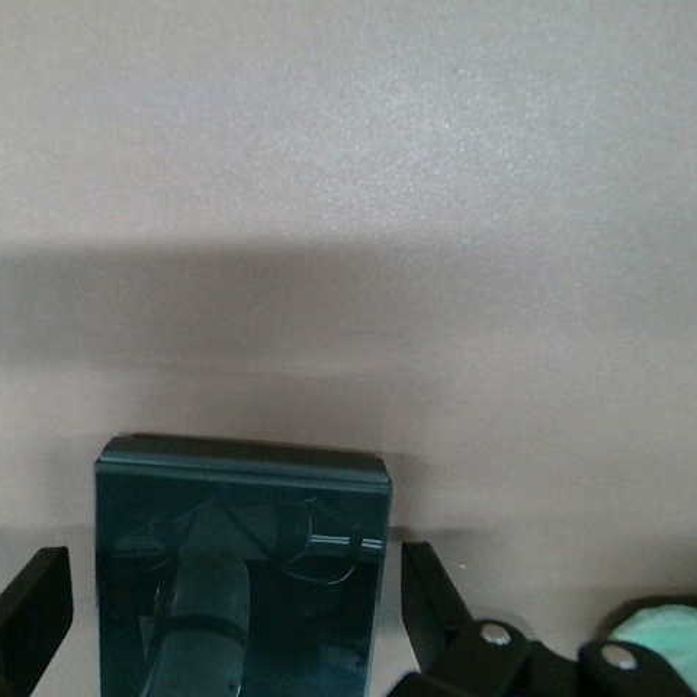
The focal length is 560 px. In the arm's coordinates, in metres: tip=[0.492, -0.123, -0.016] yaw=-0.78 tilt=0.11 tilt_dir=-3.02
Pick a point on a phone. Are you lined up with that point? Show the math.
Phone: pixel (243, 583)
Spot straight below the gripper: (236, 555)
Error right in the image ~ 0.005 m
Error up in the image ~ 0.008 m, after correcting for the viewing angle (in raw pixels, the point is below the landing spot)
Image right, in the arm's axes = (cos(yaw), sin(yaw)) = (cos(-0.78), sin(-0.78)) = (0.711, -0.703)
Image up, in the arm's axes = (-sin(yaw), cos(yaw)) = (0.703, 0.711)
Move = error right * image right + error up * image up = 0.005 * (0.711, -0.703) + 0.008 * (0.703, 0.711) = (0.009, 0.002) m
Goal = tip + move = (0.492, -0.123) + (0.009, 0.002) = (0.501, -0.121) m
Length of the move = sqrt(0.009**2 + 0.002**2) = 0.009 m
Lined up (within 0.02 m)? 0.009 < 0.02, so yes
